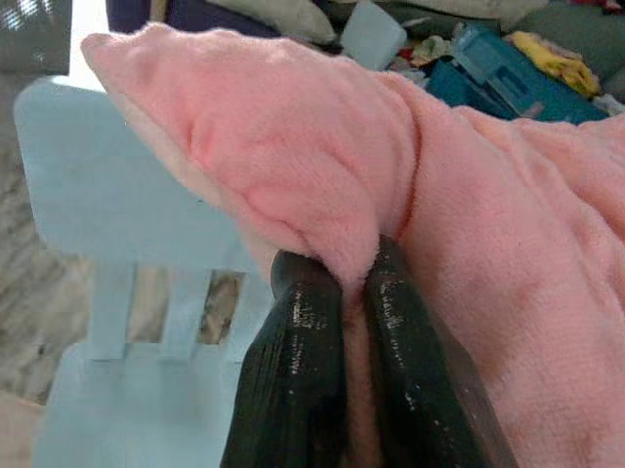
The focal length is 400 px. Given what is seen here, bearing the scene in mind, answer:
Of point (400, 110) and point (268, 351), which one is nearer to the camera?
point (268, 351)

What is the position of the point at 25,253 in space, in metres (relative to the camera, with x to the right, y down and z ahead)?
(-0.693, 0.037, 0.950)

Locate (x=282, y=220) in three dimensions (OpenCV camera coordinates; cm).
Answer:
(-0.7, -0.4, 8.3)

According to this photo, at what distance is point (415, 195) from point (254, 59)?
0.053 m

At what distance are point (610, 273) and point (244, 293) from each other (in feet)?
1.579

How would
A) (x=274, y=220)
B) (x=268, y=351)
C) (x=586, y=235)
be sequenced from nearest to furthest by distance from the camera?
(x=268, y=351)
(x=274, y=220)
(x=586, y=235)

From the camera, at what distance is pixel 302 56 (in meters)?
0.102

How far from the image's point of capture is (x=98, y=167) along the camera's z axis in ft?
1.266

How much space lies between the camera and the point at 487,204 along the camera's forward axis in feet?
0.305

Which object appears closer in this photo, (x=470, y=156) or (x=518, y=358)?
(x=518, y=358)

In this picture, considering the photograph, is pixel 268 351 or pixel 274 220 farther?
pixel 274 220

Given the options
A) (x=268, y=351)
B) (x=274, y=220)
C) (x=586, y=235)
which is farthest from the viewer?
(x=586, y=235)

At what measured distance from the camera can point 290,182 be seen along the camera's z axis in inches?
3.22

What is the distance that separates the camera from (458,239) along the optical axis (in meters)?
0.091

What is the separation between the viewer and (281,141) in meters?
0.085

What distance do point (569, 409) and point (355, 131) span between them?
0.069m

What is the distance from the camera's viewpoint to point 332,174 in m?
0.082

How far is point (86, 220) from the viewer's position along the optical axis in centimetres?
41.9

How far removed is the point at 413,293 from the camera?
0.231ft

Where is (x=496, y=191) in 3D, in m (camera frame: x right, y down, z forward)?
(0.044, -0.011, 0.095)

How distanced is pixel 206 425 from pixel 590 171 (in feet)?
1.827

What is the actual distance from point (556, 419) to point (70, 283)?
107.5cm
